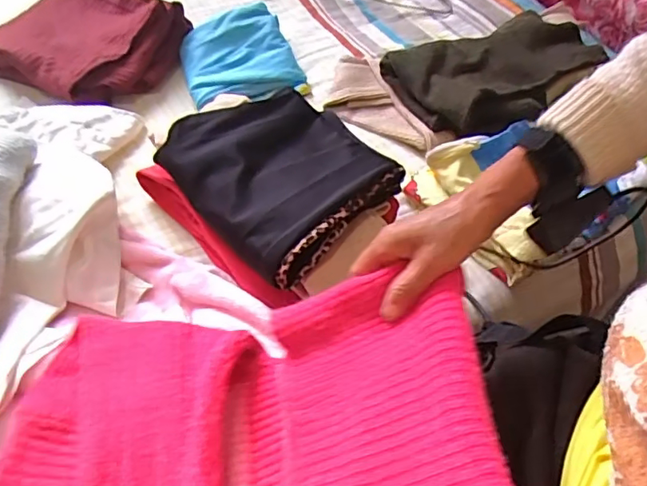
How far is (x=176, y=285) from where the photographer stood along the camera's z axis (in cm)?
57.0

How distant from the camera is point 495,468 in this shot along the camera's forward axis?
31.6cm

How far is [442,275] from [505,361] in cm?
12.0

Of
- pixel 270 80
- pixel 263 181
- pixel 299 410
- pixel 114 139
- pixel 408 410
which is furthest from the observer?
pixel 270 80

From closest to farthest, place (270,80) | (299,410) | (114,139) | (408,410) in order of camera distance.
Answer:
(408,410), (299,410), (114,139), (270,80)

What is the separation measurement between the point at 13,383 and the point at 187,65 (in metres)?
0.488

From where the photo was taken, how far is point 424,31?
0.886m

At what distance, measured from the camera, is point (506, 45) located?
735 mm

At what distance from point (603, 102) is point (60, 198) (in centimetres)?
51.2

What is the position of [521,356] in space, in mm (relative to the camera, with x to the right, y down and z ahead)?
(171, 96, 457)

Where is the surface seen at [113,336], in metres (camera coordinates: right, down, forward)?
(-0.172, 0.077, 0.470)

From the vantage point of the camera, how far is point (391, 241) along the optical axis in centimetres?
42.1

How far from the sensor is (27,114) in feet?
2.141

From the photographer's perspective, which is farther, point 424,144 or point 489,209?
point 424,144

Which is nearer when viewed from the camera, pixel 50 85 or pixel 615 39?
pixel 50 85

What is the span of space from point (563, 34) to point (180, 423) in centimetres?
70.9

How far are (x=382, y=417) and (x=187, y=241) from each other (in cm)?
34.7

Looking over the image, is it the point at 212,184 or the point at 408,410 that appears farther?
the point at 212,184

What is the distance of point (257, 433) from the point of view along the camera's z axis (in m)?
0.422

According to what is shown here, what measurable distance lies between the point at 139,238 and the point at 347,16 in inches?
20.83

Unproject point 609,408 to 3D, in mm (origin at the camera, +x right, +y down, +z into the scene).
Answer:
(170, 98, 314)

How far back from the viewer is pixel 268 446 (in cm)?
41.3

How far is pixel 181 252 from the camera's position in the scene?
0.624 meters
